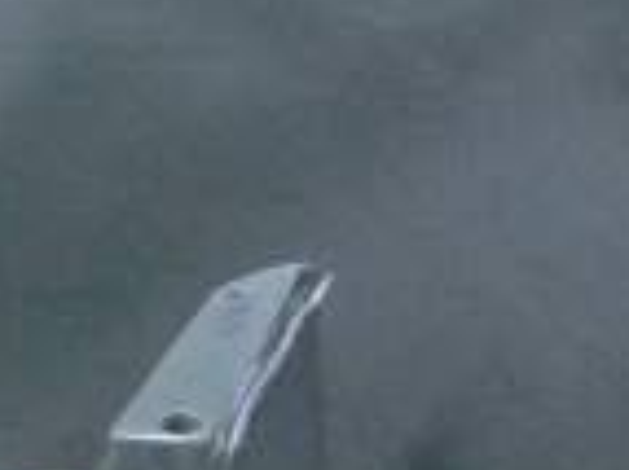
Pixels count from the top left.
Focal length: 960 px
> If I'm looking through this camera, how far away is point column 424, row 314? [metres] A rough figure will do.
0.16
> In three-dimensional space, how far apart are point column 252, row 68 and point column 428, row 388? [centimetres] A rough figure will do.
8
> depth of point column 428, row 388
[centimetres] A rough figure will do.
16
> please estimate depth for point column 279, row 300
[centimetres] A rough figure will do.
9
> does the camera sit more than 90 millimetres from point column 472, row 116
Yes.
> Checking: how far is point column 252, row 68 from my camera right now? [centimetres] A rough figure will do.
19
